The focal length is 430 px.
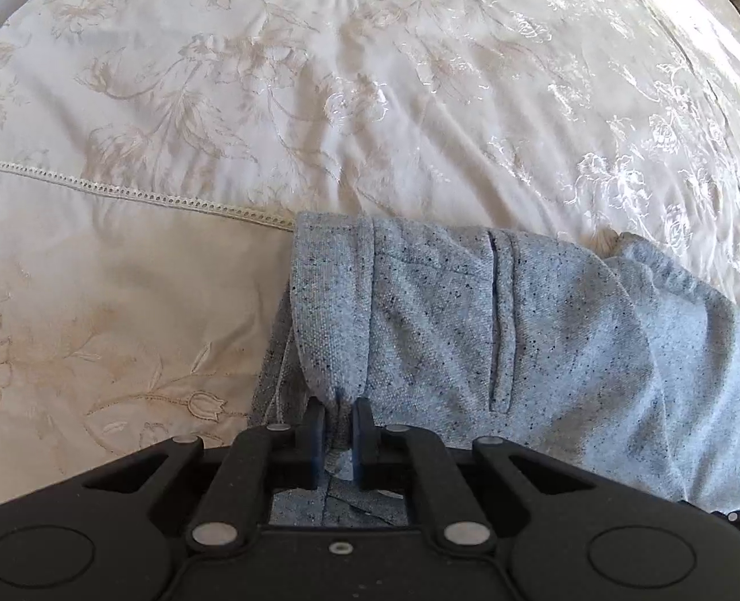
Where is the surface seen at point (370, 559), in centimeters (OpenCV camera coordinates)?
(0.0, 3.8, 5.5)

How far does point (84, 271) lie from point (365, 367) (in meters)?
0.166

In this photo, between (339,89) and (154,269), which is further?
(339,89)

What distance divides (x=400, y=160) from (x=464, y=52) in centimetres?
14.3

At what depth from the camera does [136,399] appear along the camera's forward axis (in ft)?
0.626

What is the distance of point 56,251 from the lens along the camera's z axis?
200 millimetres

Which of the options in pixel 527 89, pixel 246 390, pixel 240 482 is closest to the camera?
pixel 240 482

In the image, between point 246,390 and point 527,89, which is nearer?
point 246,390

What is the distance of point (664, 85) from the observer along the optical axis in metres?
0.410

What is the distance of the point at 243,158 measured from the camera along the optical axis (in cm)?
24.4

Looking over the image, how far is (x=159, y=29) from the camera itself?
0.827 feet

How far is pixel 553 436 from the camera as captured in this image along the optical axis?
0.632 feet

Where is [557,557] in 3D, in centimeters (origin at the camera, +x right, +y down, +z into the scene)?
(2.9, 3.8, 5.1)

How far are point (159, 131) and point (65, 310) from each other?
126mm

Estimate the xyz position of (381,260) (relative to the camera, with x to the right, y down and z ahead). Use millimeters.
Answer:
(5, -18, 193)

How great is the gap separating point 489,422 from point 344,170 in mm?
167

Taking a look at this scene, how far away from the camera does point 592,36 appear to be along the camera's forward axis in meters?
0.390

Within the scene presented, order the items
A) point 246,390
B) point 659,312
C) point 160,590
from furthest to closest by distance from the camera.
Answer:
point 659,312
point 246,390
point 160,590

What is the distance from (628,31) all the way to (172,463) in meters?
0.685

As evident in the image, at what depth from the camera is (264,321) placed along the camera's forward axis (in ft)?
0.715

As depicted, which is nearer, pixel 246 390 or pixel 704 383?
pixel 246 390

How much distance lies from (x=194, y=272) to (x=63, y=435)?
0.379ft

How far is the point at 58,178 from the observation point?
21.0 centimetres
